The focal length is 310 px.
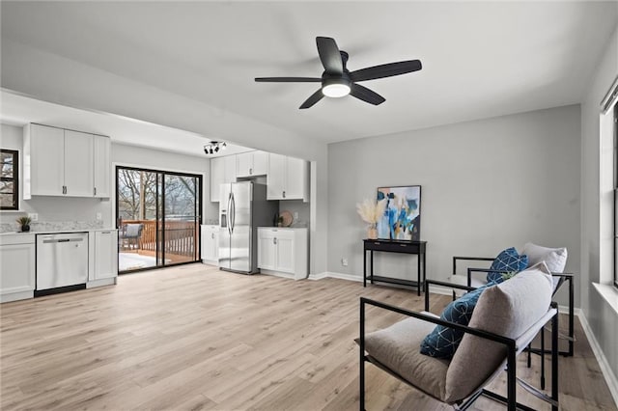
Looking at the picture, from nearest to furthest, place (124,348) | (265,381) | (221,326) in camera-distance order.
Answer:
(265,381) < (124,348) < (221,326)

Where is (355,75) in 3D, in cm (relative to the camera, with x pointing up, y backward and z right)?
(104, -250, 37)

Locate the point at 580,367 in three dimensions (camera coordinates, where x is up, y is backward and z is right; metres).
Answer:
(-1.26, -2.44, 2.12)

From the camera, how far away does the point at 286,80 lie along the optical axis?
8.16ft

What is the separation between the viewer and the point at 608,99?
2.34m

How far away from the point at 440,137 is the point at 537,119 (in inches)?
45.9

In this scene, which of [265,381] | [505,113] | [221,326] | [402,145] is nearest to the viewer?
[265,381]

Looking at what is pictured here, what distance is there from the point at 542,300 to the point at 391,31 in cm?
195

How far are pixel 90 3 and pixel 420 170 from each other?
14.1 ft

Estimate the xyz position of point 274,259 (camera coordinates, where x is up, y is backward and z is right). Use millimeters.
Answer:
(-1002, -5848, -641)

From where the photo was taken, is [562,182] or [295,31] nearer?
[295,31]

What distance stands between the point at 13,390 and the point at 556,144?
5.71m

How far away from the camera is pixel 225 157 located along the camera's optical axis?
23.8ft

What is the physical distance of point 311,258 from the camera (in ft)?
18.9

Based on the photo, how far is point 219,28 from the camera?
7.29 ft

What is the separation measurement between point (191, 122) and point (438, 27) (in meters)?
2.59

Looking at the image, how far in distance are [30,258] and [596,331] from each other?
658 cm

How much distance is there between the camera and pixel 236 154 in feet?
23.0

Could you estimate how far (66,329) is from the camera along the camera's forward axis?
10.6ft

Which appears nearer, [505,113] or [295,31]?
[295,31]

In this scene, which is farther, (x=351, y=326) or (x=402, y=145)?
(x=402, y=145)

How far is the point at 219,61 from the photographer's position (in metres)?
2.69

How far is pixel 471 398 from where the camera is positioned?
1488 mm
